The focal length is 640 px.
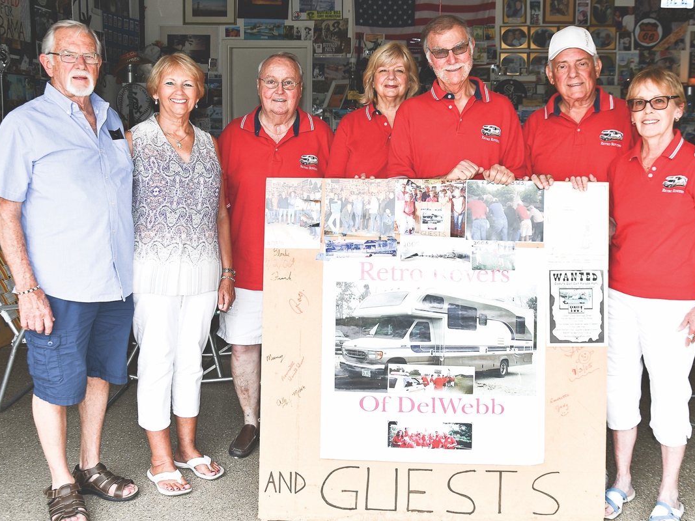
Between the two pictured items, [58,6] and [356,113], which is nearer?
[356,113]

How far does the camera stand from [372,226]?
2250 mm

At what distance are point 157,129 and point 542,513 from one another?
202cm

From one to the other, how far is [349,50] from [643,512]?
5.63 meters

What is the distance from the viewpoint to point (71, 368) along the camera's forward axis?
236 cm

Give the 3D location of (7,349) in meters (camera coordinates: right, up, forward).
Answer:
(-2.49, -0.65, 4.79)

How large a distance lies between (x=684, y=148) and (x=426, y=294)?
3.51ft

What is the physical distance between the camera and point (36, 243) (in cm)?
229

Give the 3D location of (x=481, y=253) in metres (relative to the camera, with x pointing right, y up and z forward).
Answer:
(0.46, 0.03, 2.22)

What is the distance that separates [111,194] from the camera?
238cm

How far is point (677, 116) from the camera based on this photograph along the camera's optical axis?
91.8 inches

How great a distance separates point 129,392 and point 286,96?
205 cm

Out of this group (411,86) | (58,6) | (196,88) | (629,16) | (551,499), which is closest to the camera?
(551,499)

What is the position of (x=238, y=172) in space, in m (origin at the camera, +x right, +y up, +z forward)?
(-0.50, 0.40, 2.95)

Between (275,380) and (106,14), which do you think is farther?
(106,14)

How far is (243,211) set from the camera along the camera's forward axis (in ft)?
9.69

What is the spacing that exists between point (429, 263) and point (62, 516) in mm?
1622

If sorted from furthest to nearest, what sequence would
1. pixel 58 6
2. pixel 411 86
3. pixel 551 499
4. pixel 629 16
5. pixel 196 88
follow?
pixel 629 16, pixel 58 6, pixel 411 86, pixel 196 88, pixel 551 499

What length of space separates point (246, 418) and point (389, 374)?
3.71 feet

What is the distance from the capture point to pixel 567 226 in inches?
87.5

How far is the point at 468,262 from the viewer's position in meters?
2.22

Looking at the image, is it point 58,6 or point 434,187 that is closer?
point 434,187

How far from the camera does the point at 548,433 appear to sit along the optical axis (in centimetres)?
221
